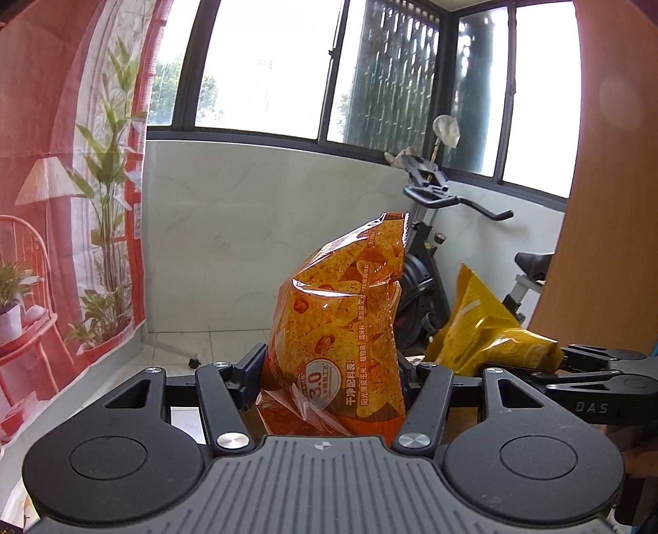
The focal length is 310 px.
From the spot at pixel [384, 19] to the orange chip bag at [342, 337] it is 1945 millimetres.
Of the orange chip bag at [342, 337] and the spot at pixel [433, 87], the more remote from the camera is the spot at pixel [433, 87].
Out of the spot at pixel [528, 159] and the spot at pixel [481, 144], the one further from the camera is the spot at pixel [481, 144].
